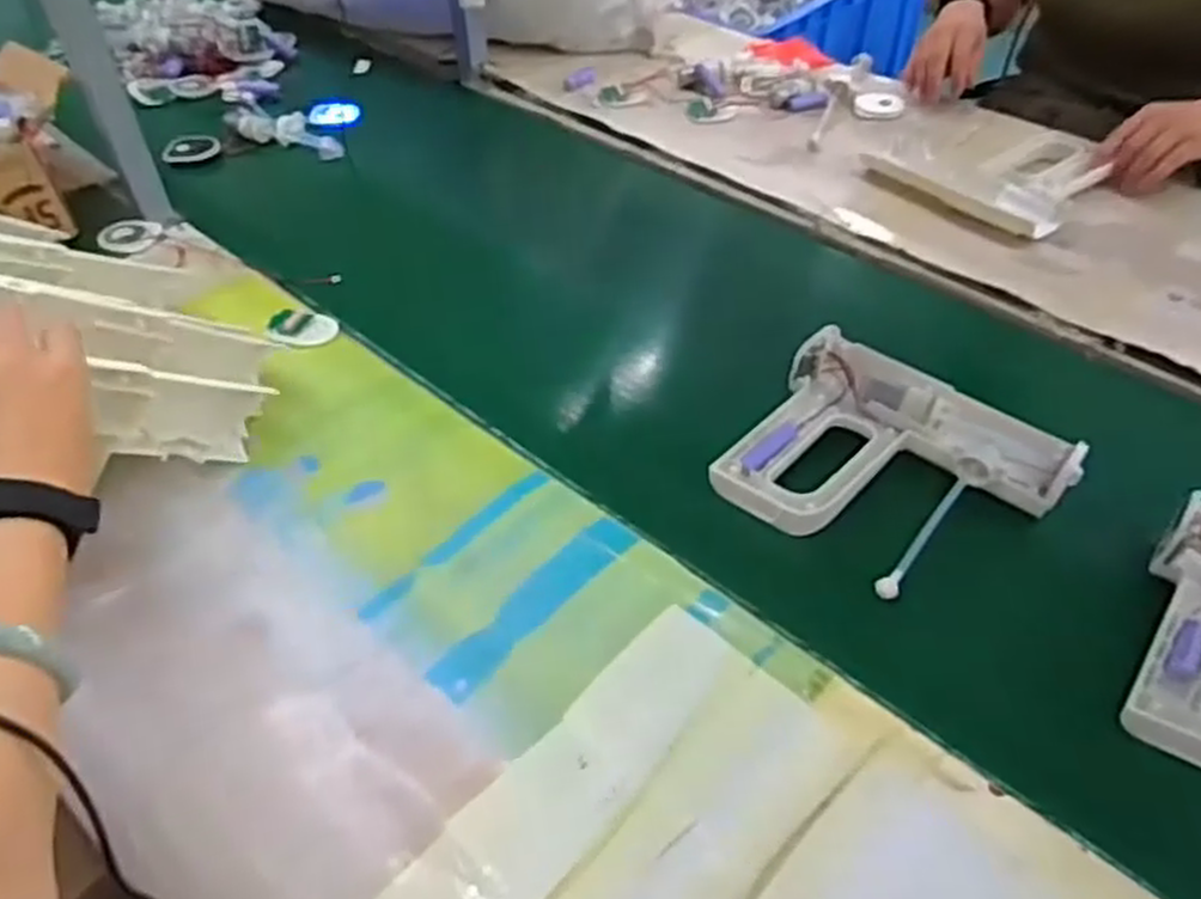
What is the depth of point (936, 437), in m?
0.631
